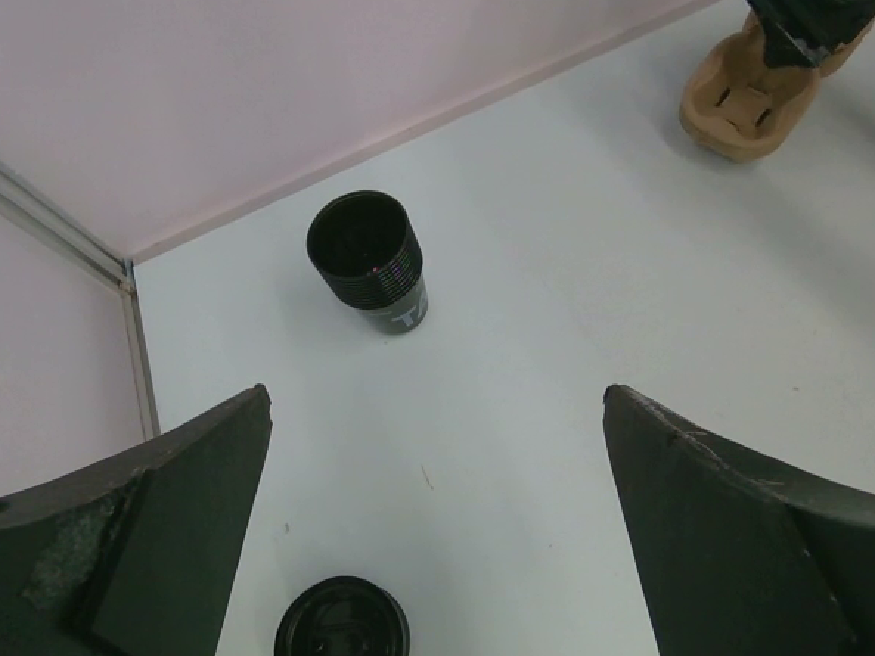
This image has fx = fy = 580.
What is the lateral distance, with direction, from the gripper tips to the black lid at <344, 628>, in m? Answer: 0.069 meters left.
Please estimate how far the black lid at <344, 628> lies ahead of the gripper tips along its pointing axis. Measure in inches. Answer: 0.7 inches.
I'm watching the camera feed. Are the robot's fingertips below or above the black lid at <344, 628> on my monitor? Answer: Above.
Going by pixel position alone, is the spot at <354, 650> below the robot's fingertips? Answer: Yes.
